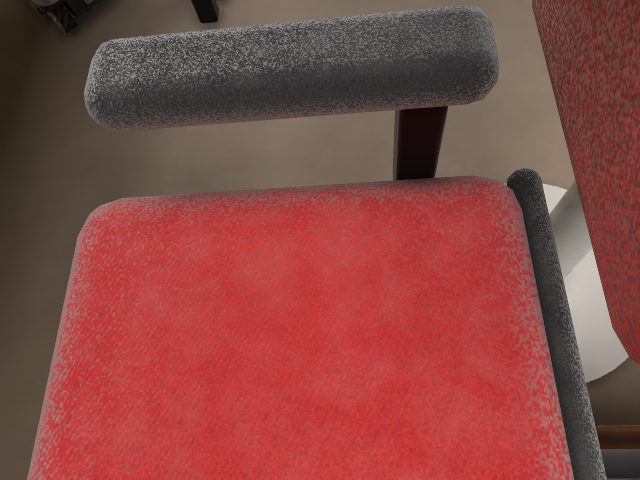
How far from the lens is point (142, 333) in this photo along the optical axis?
530 mm

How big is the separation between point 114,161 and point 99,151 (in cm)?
6.3

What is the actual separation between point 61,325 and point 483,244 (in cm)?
48.1

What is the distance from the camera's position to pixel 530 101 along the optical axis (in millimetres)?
1302

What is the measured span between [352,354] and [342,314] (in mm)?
42

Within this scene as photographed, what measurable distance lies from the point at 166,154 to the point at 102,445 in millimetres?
1005

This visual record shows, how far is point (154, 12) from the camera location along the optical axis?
160.1 cm

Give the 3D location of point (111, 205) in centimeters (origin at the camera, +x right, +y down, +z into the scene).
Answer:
(-25.7, -4.3, 61.0)

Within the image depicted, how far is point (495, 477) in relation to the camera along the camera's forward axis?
17.25 inches

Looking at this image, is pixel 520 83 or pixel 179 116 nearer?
pixel 179 116

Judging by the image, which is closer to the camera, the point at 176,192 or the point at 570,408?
the point at 570,408

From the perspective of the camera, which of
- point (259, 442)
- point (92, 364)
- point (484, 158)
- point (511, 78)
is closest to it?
point (259, 442)

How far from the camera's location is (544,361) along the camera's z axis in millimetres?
487

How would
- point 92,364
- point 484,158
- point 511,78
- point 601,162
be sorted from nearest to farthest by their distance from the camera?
point 601,162 < point 92,364 < point 484,158 < point 511,78

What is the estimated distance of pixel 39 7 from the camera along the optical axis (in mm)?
1500

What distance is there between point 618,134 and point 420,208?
204 mm

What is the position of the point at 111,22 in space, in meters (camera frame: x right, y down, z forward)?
(-0.676, -0.705, 1.605)

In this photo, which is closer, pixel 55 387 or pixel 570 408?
pixel 570 408

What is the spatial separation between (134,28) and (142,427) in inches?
57.18

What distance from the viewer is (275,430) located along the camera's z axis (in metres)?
0.47

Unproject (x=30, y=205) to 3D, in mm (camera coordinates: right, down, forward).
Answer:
(-789, -94, 1350)

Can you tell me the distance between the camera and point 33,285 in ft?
4.10

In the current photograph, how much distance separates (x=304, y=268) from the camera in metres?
0.54
